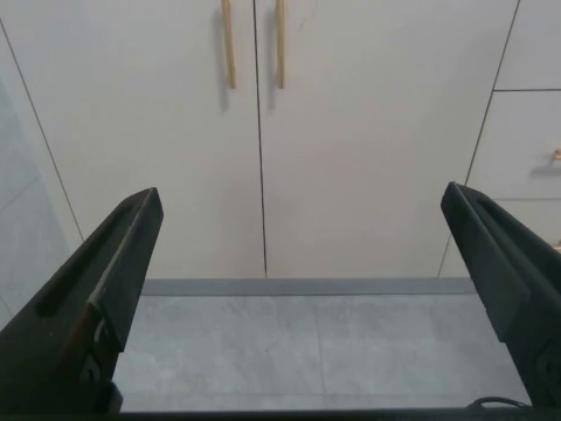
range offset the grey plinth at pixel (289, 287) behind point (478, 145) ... 10 inches
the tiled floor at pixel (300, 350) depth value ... 33 inches
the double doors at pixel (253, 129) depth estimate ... 27 inches
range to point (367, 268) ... 35 inches
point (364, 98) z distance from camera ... 26 inches
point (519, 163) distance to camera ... 29 inches
